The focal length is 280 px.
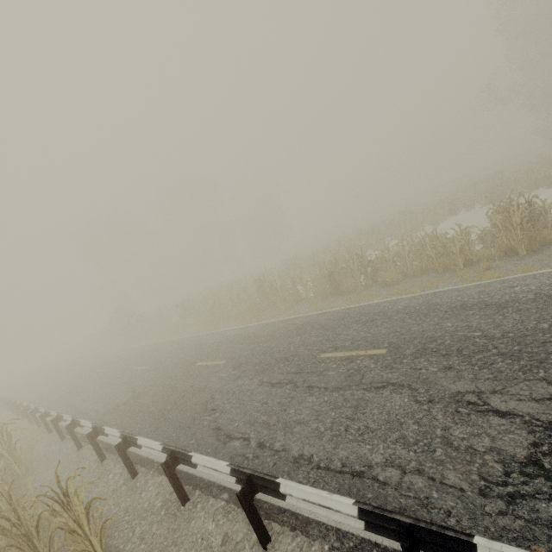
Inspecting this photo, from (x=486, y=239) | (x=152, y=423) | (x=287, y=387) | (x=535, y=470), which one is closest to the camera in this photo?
(x=535, y=470)

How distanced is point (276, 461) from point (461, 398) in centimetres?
315

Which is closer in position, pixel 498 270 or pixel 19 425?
pixel 498 270

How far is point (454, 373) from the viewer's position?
190 inches

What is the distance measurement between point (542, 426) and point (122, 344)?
99.6 feet

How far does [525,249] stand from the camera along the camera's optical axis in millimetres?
8914

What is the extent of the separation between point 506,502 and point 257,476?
109 inches

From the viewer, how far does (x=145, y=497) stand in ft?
17.8

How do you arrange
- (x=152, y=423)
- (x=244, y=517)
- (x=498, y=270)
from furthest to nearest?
(x=498, y=270) > (x=152, y=423) > (x=244, y=517)

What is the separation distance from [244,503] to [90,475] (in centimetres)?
601

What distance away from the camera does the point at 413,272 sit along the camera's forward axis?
11398mm

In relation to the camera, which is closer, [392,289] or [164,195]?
[392,289]

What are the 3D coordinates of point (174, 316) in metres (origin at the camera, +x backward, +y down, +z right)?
(-30.52, 4.43, -11.20)

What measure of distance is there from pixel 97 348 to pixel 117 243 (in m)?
16.9

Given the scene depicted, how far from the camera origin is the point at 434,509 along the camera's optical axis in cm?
310

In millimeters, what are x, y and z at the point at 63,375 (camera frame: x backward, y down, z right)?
(-21984, 7935, -16935)

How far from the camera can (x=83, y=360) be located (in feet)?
84.1

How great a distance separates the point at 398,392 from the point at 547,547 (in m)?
2.53

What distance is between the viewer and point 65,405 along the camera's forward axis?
532 inches

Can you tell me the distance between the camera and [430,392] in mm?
4629
